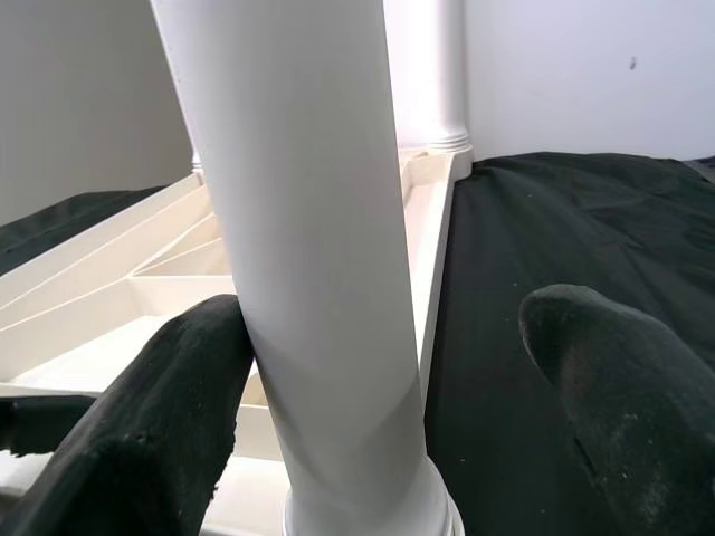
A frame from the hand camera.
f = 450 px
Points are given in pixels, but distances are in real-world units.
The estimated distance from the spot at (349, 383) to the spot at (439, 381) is 0.160 m.
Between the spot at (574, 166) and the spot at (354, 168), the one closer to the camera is the spot at (354, 168).
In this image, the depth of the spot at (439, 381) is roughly 0.234 m.
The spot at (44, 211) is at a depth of 0.640 m.
